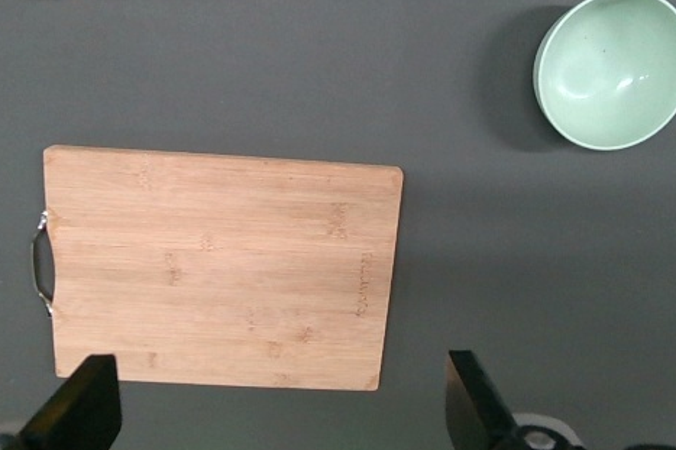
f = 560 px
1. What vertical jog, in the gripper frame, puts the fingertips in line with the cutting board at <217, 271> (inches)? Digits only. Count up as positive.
-2.5
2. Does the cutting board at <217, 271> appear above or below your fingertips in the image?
Above.
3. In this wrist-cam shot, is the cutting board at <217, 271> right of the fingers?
No.
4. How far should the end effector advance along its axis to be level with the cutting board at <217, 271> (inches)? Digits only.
14.9
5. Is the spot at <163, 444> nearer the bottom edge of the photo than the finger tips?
Yes.
